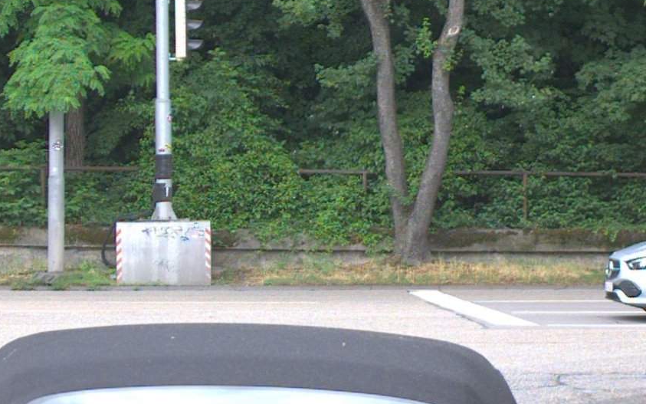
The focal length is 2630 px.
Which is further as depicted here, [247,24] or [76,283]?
[247,24]

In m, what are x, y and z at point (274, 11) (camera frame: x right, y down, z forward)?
(-0.80, -3.11, 43.28)

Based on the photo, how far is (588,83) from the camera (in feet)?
146

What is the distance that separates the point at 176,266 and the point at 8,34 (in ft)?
21.7

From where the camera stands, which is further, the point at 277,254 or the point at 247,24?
the point at 247,24

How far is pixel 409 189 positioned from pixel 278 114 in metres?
3.01

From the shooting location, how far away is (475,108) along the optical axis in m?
39.7

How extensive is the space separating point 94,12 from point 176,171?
286 centimetres

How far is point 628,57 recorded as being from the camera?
138 ft

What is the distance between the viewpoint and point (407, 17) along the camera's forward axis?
133 ft

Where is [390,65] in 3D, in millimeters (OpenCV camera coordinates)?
(1031, -2083, 40500)

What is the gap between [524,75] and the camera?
1595 inches

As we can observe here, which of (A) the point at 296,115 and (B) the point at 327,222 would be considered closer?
(B) the point at 327,222

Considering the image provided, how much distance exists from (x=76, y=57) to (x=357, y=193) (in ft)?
16.4

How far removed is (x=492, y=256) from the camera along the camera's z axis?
40.8 m

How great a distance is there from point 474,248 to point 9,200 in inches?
287

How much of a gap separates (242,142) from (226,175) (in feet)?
1.89

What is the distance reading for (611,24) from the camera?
137 feet

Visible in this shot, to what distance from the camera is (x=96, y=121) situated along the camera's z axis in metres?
41.9

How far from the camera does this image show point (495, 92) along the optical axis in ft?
143

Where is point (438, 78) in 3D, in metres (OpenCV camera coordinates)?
(2.07, -2.21, 47.34)
